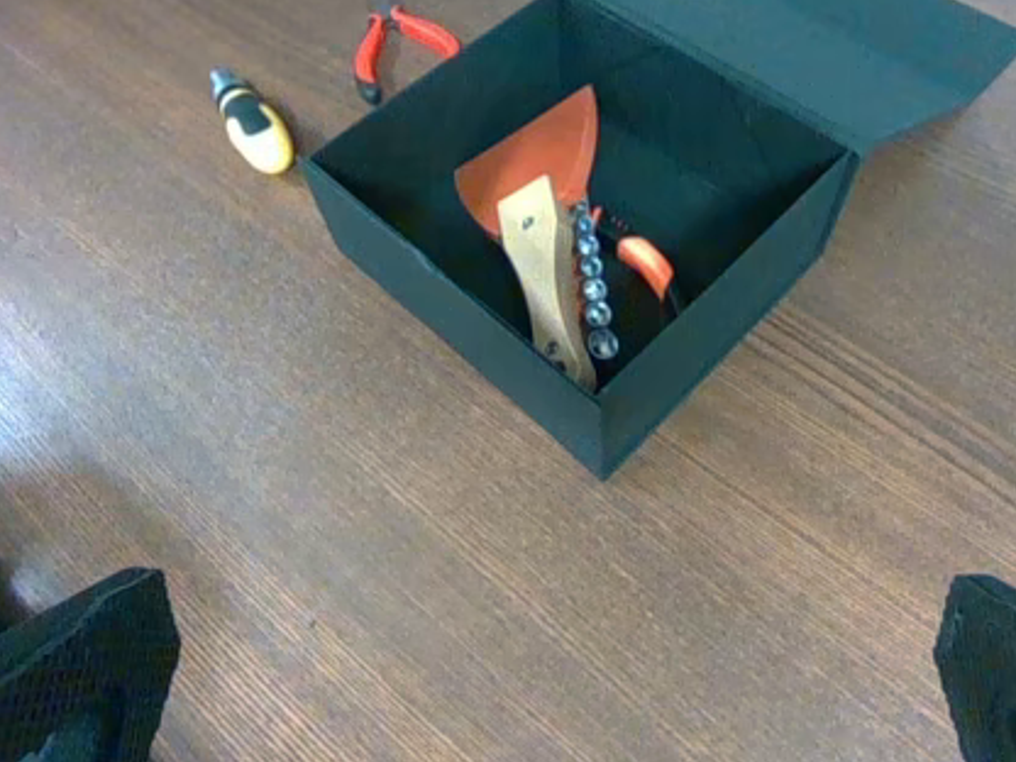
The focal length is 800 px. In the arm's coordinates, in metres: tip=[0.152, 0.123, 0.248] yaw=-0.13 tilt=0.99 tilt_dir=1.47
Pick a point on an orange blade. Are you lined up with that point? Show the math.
Orange blade: at (548, 147)
Going straight down, the gripper lands at: (583, 756)
Error right in the picture ≈ -0.015 m
Error up in the picture ≈ 0.293 m
Picture right, in the arm's axes = (cos(yaw), sin(yaw)) = (cos(-0.13), sin(-0.13)) = (0.992, -0.130)
Picture up, in the arm's axes = (-sin(yaw), cos(yaw)) = (0.130, 0.992)
Move = error right × picture right + error up × picture up = -0.015 × (0.992, -0.130) + 0.293 × (0.130, 0.992) = (0.023, 0.293) m
Target = tip + move = (0.152, 0.123) + (0.023, 0.293) = (0.175, 0.416) m
Distance to move = √(0.023² + 0.293²) = 0.294 m
Lined up (within 0.02 m)? 0.294 ≥ 0.02, so no
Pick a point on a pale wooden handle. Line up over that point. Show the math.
Pale wooden handle: at (538, 233)
Going straight down, the gripper lands at: (583, 756)
Error right in the picture ≈ -0.020 m
Error up in the picture ≈ 0.234 m
Picture right, in the arm's axes = (cos(yaw), sin(yaw)) = (cos(-0.13), sin(-0.13)) = (0.992, -0.130)
Picture up, in the arm's axes = (-sin(yaw), cos(yaw)) = (0.130, 0.992)
Move = error right × picture right + error up × picture up = -0.020 × (0.992, -0.130) + 0.234 × (0.130, 0.992) = (0.011, 0.235) m
Target = tip + move = (0.152, 0.123) + (0.011, 0.235) = (0.163, 0.358) m
Distance to move = √(0.011² + 0.235²) = 0.235 m
Already lined up (within 0.02 m)? 0.235 ≥ 0.02, so no
